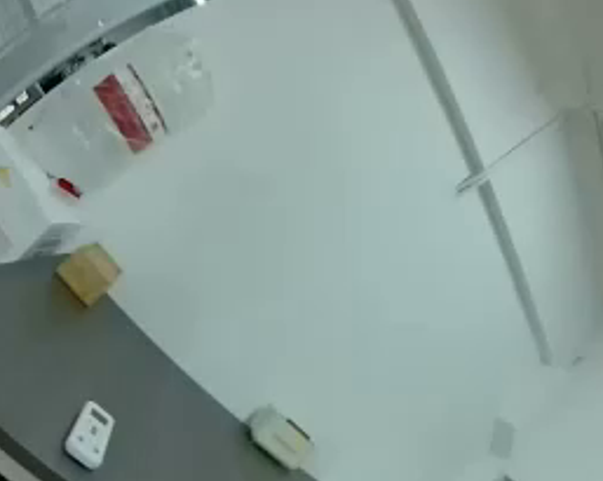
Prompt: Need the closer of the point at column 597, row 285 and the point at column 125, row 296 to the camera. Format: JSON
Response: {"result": "point at column 125, row 296"}

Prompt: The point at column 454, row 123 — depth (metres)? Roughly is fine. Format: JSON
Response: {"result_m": 1.4}

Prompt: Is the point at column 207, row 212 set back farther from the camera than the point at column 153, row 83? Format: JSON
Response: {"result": true}

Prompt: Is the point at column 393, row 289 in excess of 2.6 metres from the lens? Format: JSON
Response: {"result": false}

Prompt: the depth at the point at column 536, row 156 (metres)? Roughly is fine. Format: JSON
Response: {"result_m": 1.5}

